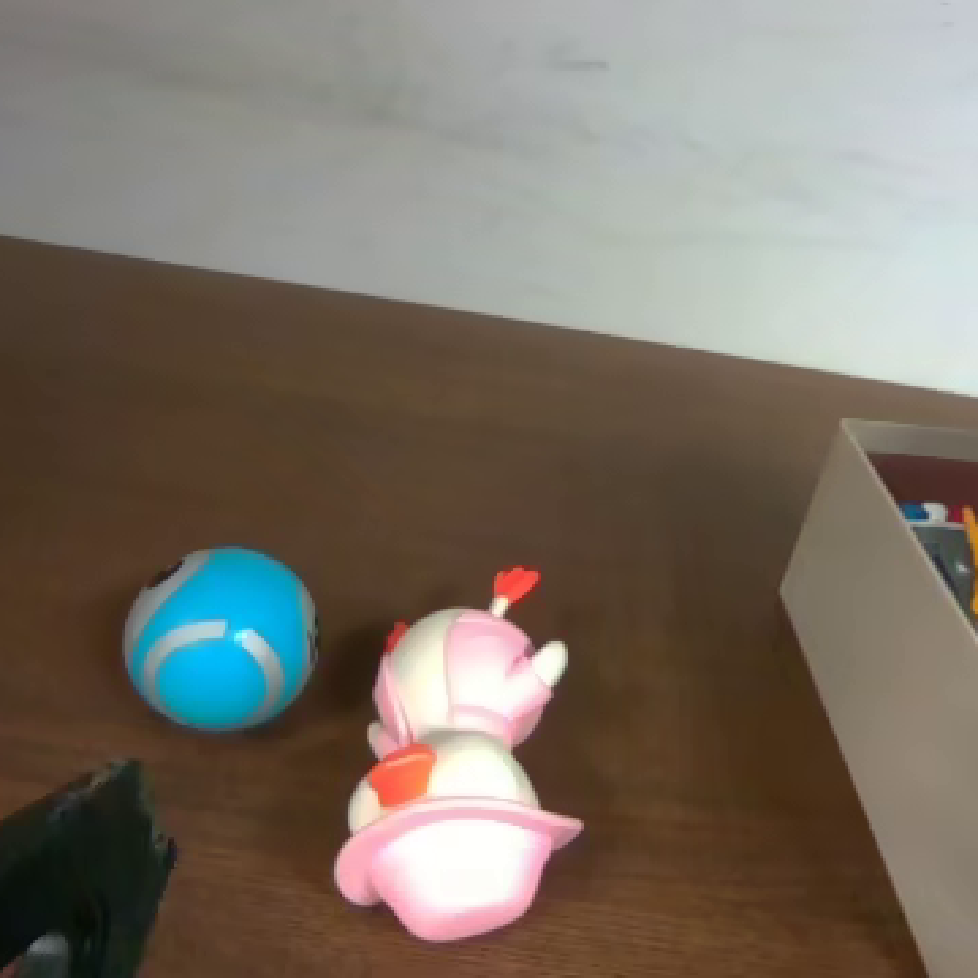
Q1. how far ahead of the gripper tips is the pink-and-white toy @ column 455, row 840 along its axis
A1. about 9.3 cm

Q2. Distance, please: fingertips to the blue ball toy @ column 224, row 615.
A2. about 20.3 cm

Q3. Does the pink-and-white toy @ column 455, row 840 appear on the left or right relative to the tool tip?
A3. left

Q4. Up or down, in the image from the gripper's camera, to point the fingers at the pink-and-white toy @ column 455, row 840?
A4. down

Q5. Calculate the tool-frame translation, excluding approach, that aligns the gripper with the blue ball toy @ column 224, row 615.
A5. left: 11.1 cm / down: 7.8 cm

